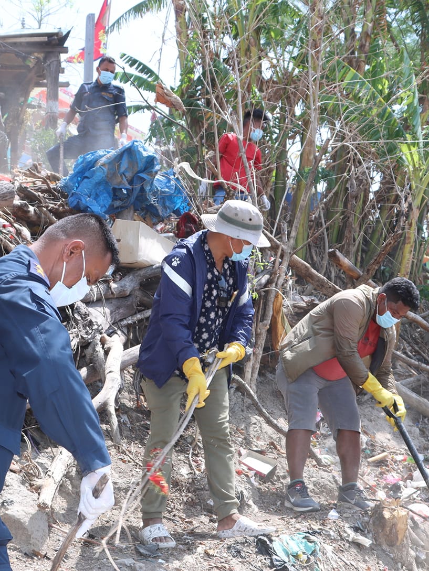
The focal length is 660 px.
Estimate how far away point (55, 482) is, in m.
3.904
